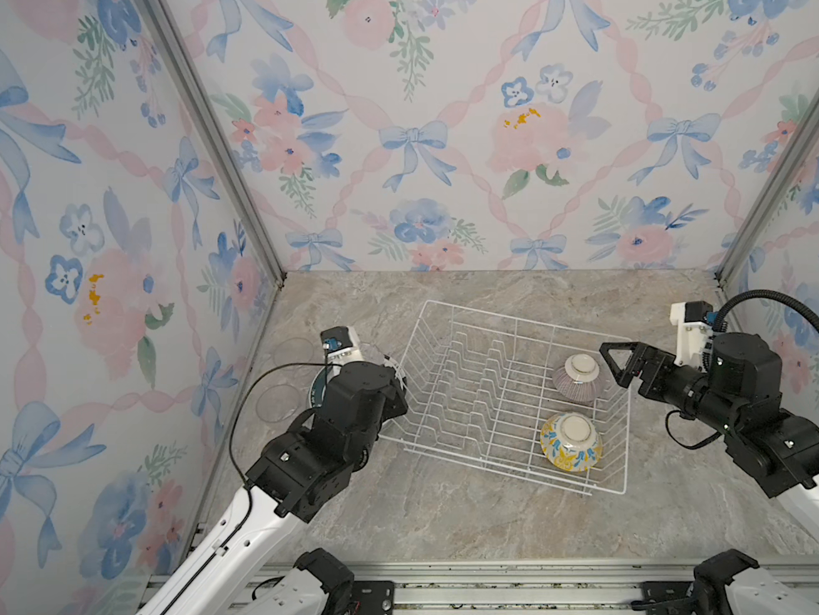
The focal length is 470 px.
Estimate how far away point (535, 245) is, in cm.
119.6
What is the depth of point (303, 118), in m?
0.936
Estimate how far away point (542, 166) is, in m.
1.030
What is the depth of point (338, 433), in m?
0.507
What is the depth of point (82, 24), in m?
0.644
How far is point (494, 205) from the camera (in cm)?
110.1
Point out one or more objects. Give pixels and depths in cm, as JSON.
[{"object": "yellow blue patterned bowl", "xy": [571, 441], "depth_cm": 85.5}]
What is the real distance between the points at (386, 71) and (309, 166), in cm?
28.2
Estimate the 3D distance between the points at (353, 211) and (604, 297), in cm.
65.1
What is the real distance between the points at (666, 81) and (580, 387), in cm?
61.1
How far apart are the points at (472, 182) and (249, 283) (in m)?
0.595
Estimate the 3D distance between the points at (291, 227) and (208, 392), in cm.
43.2
